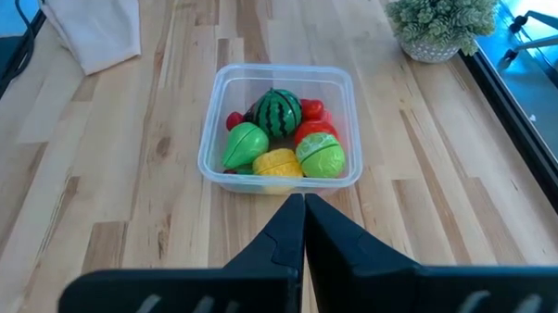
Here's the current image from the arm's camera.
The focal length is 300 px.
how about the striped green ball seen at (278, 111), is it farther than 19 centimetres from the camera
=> Yes.
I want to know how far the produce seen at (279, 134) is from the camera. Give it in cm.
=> 37.2
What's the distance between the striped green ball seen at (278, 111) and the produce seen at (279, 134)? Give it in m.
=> 0.028
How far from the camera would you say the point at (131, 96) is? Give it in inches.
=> 17.4
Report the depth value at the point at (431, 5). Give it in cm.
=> 40.6
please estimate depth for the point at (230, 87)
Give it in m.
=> 0.389
